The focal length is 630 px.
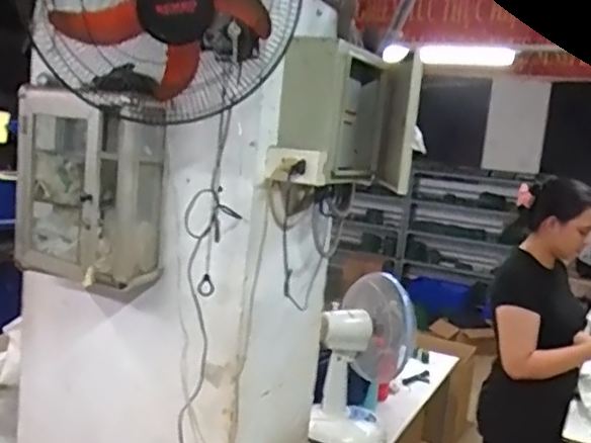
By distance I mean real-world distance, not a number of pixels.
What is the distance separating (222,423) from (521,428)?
110.6 cm

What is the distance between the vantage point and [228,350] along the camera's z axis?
1401mm

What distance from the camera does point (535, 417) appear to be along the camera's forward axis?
2009 mm

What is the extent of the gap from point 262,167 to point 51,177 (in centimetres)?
47.0

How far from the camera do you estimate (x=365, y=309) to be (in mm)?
2105

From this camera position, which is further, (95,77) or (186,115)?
(186,115)

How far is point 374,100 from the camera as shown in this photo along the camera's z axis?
1.564 m

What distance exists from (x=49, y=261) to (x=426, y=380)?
1855mm

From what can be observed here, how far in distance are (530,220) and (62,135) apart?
1.431 meters

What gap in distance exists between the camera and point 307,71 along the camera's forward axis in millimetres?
1402

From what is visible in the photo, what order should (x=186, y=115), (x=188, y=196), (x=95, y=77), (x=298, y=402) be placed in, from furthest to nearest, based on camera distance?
1. (x=298, y=402)
2. (x=188, y=196)
3. (x=186, y=115)
4. (x=95, y=77)

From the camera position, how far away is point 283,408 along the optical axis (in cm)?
169.2

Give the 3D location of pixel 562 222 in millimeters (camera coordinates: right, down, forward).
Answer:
(804, 2, 1898)

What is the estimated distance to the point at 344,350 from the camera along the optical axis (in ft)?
6.837

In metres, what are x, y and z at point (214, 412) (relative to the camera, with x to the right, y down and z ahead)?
(-0.182, 0.426, 1.406)

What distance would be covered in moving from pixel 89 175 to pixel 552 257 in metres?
1.448

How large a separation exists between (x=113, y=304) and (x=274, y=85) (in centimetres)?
70.5

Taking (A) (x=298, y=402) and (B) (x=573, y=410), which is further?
(B) (x=573, y=410)

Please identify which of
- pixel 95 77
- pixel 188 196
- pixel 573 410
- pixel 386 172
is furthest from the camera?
pixel 573 410

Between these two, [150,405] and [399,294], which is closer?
[150,405]

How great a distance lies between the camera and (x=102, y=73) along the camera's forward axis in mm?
1112

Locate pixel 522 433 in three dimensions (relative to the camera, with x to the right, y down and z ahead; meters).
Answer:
(0.730, 0.681, 2.021)

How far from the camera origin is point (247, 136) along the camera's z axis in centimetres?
129.1
